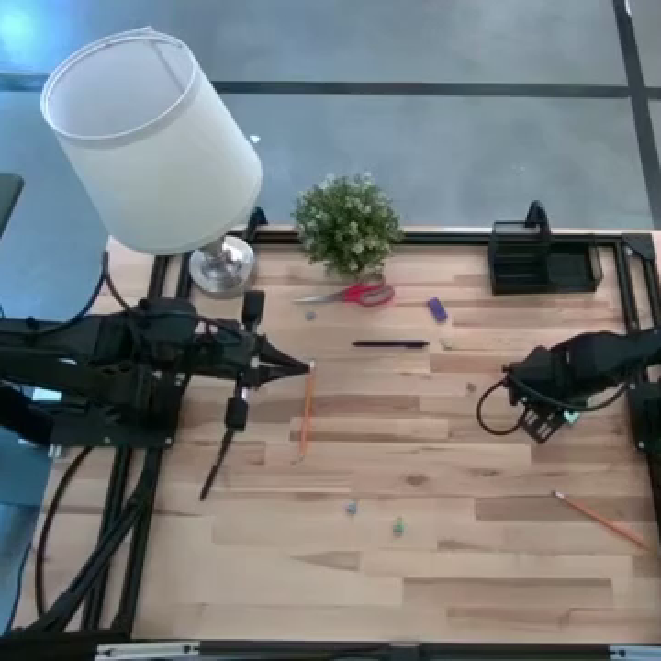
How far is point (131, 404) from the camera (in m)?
0.90
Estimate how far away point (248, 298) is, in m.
0.80
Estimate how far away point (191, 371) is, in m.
0.77
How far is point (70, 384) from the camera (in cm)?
86.0
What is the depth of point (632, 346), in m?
0.75
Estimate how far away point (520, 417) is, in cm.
93.1
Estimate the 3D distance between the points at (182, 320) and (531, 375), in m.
0.47
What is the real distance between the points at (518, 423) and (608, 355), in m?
0.22
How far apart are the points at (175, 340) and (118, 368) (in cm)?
10.6
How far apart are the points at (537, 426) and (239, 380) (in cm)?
46.2
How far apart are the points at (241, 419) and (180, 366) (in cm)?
10.6
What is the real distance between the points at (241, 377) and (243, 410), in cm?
5.3
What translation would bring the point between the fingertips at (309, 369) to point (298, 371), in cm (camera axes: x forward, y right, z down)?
-1.3, -1.3, 0.2
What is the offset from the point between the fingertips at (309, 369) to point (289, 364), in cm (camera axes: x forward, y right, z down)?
-1.1, -2.6, -0.8
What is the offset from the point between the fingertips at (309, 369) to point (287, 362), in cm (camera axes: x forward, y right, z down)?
-1.7, -2.8, -1.1
